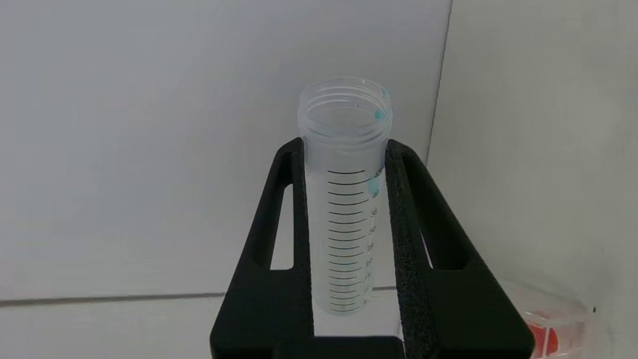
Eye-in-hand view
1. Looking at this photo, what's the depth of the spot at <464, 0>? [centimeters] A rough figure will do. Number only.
44
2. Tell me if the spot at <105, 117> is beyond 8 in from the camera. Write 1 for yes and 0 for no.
1
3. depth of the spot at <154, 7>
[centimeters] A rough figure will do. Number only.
32
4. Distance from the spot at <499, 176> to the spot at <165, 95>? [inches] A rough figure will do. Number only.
13
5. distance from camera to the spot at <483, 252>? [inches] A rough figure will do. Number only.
15
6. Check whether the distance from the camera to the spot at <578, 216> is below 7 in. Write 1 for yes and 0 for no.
0
